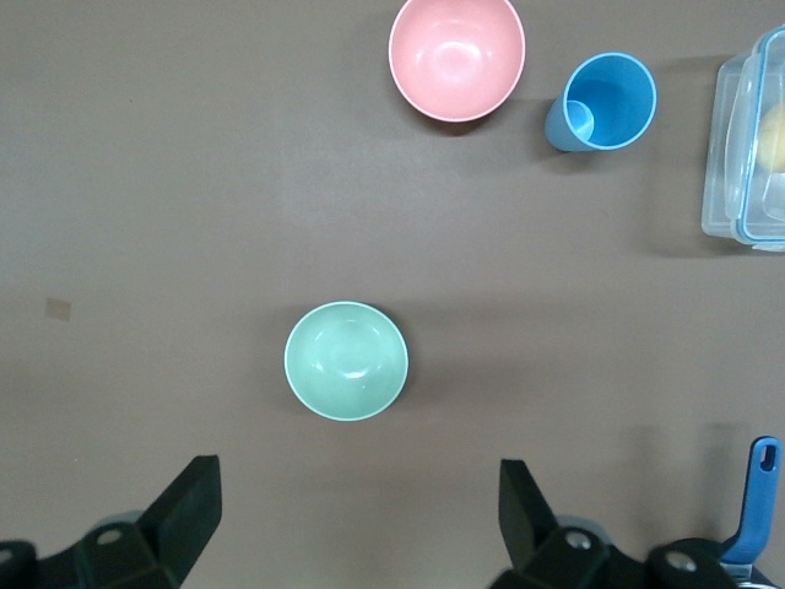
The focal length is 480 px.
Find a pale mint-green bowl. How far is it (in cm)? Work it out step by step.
Position in the image: (345, 355)
Opposite edges: (285, 361), (407, 361)
Size in pixels = 407 - 285 = 122 px
Actual size ~ 13.5 cm
Depth = focal length * actual size / size in pixels = 480 * 13.5 / 122 = 53.1 cm
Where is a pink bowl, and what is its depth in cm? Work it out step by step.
Position in the image: (456, 49)
Opposite edges: (389, 60), (523, 60)
Size in pixels = 523 - 389 = 134 px
Actual size ~ 13.3 cm
Depth = focal length * actual size / size in pixels = 480 * 13.3 / 134 = 47.6 cm
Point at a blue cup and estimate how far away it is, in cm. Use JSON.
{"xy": [604, 109], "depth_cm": 49.3}
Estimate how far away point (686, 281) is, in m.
0.55
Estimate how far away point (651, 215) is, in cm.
53.5
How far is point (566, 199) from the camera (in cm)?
53.5
